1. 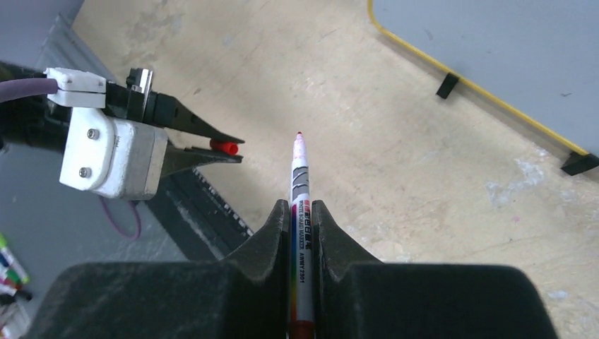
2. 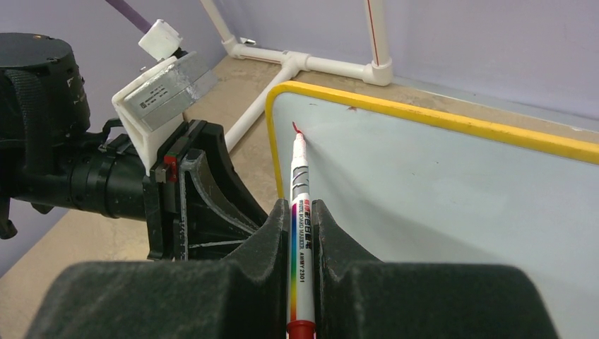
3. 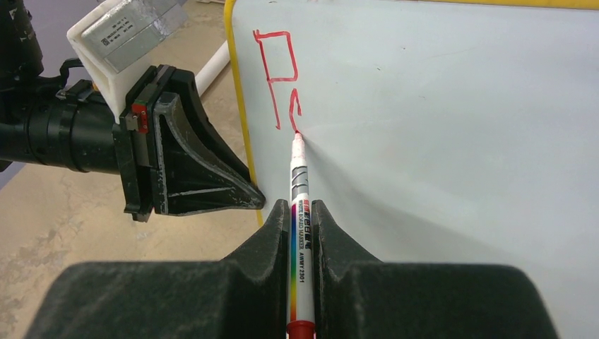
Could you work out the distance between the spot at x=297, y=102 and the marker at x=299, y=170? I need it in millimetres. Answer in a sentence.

My estimate is 58 millimetres.

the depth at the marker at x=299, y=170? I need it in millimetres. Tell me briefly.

Estimated at 159 millimetres.

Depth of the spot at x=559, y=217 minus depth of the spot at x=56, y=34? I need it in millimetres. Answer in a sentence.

Depth difference is -395 millimetres.

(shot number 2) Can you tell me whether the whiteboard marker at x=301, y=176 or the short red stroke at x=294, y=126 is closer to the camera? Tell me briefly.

Looks like the whiteboard marker.

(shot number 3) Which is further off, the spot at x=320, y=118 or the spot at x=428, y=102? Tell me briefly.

the spot at x=320, y=118

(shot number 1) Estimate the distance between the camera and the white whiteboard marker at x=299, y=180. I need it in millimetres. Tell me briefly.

Looks like 154 millimetres.

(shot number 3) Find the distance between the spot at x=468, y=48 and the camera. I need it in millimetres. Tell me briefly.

Roughly 133 millimetres.

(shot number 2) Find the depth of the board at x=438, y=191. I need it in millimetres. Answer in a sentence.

It's 166 millimetres away.

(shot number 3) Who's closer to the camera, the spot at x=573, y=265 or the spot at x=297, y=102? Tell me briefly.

Closer: the spot at x=573, y=265

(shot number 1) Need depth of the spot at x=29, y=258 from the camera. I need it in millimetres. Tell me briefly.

Roughly 618 millimetres.

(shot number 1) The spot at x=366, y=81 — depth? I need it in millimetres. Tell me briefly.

About 383 millimetres from the camera.

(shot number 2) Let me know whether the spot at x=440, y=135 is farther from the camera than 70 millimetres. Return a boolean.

true

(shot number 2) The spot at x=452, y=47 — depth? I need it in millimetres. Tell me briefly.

About 467 millimetres.

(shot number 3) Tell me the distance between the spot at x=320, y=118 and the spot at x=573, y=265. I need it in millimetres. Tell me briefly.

Roughly 151 millimetres.

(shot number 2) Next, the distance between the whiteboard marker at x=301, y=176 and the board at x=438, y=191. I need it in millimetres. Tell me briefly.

Somewhere around 75 millimetres.

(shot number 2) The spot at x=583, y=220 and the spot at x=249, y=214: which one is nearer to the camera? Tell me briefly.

The spot at x=583, y=220, I think.

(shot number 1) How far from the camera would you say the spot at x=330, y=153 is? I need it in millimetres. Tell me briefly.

Somewhere near 398 millimetres.

